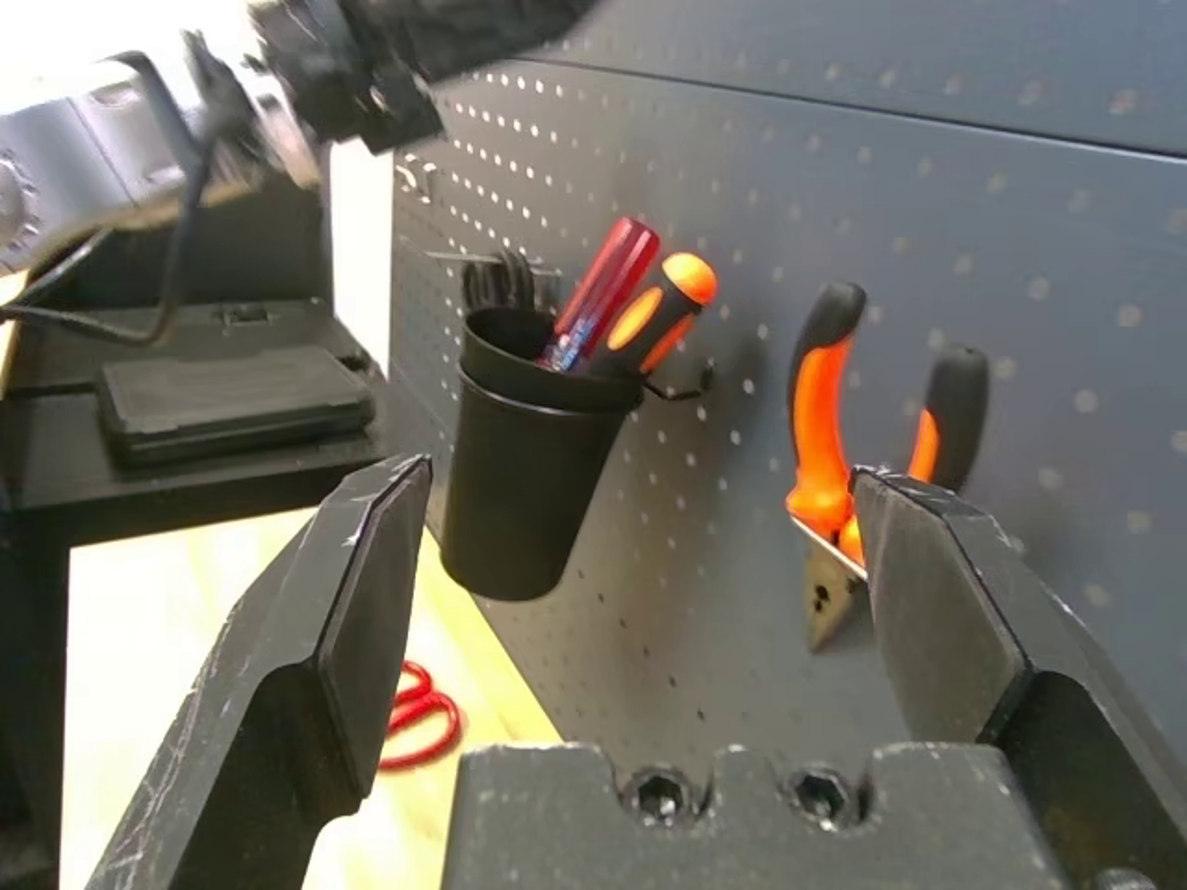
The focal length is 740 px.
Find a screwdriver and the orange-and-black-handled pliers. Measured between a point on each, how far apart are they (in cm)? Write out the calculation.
Screwdriver: at (664, 310), depth: about 28.0 cm
Orange-and-black-handled pliers: at (946, 440), depth: about 18.8 cm
Gap in the image plane: about 7.9 cm
Depth gap = 28.0 - 18.8 = 9.2 cm
Total distance = sqrt(gap in the image plane^2 + depth gap^2) = sqrt(7.9^2 + 9.2^2) = 12.1 cm
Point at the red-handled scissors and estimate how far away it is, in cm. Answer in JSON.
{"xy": [418, 703], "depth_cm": 51.7}
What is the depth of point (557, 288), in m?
0.439
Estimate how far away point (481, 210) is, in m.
0.519
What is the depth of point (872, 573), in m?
0.119
